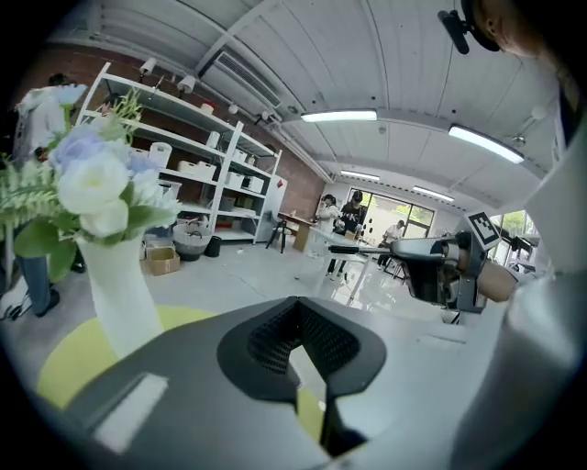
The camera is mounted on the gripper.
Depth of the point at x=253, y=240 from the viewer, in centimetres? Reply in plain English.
The point at x=253, y=240 lies at roughly 267.3 centimetres from the camera.
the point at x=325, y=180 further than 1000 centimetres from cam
no
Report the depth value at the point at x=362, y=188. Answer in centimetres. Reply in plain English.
From the viewpoint of this photo, the point at x=362, y=188 is 466.0 centimetres away.
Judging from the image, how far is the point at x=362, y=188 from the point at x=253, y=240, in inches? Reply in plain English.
The point at x=253, y=240 lies at a distance from the point at x=362, y=188 of about 166.9 inches.
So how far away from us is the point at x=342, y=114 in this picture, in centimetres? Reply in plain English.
From where the picture was taken, the point at x=342, y=114 is about 152.5 centimetres away.
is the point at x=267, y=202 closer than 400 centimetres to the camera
yes
